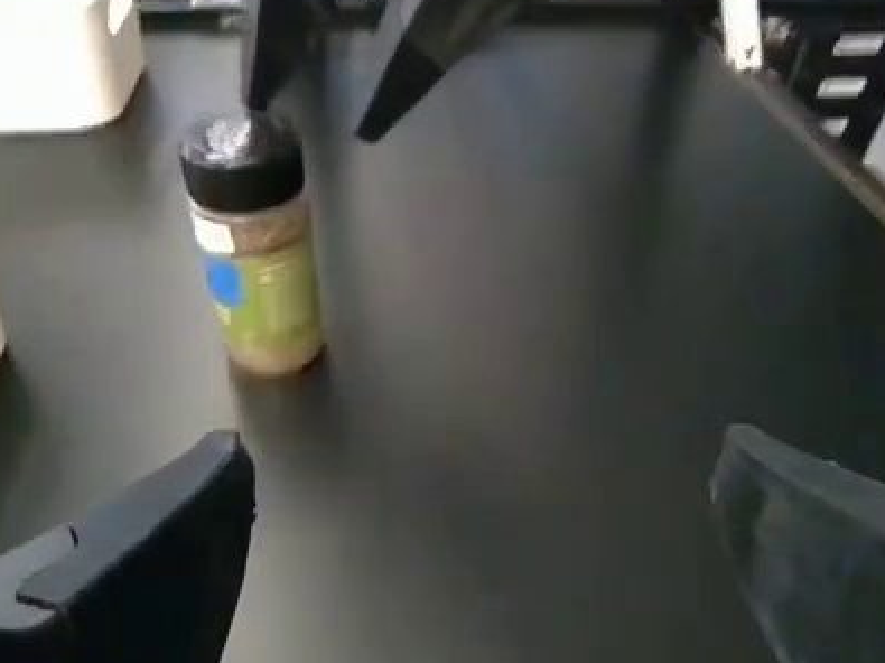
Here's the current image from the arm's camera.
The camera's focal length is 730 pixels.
How far does the jar seen at [254, 245] sit to either side of the jaws, in inches? Roughly is fine.
3 left
How far away from the viewer does the jar seen at [254, 245] sit, in inches? Roughly is fine. Just the number.
11
